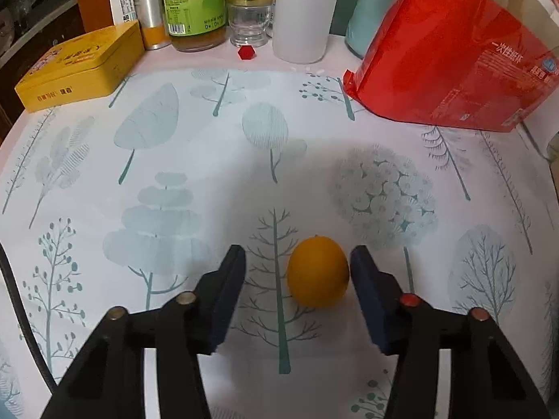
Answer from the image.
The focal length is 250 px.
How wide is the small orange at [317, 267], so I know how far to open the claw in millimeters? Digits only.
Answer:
30
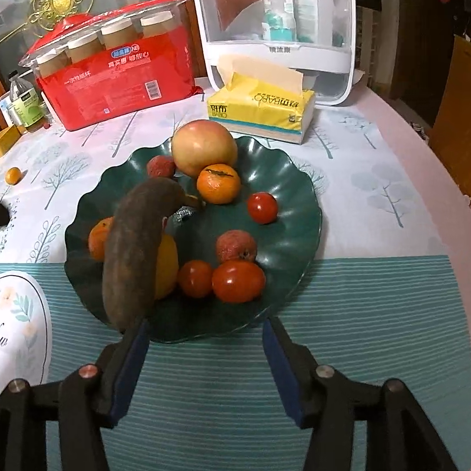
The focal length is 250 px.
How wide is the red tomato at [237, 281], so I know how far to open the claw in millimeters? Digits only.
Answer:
36
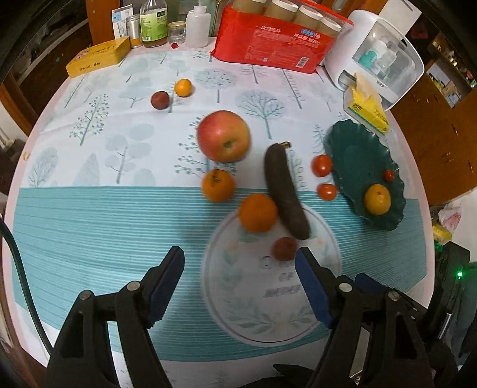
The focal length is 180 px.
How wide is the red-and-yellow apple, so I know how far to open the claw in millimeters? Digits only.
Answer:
65
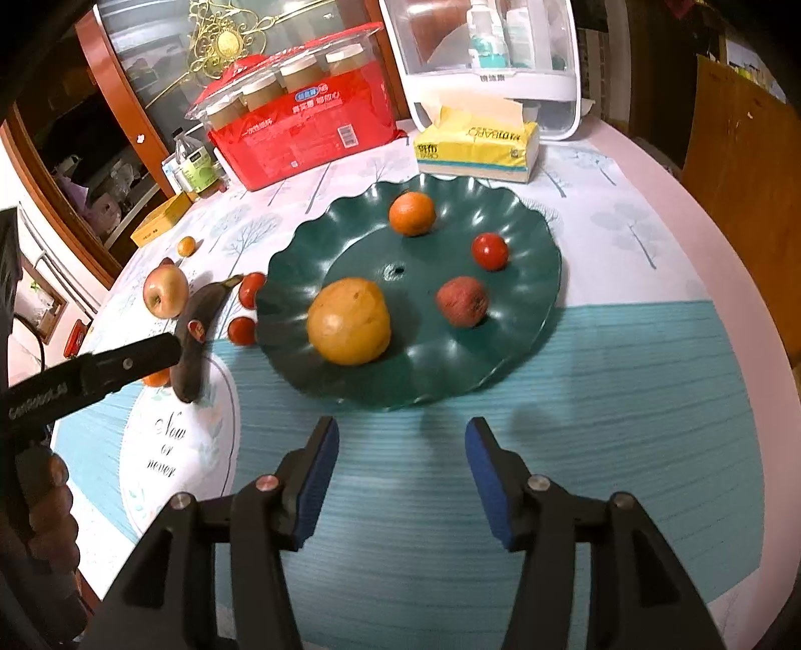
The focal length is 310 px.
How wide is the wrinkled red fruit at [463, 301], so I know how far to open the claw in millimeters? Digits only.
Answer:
31
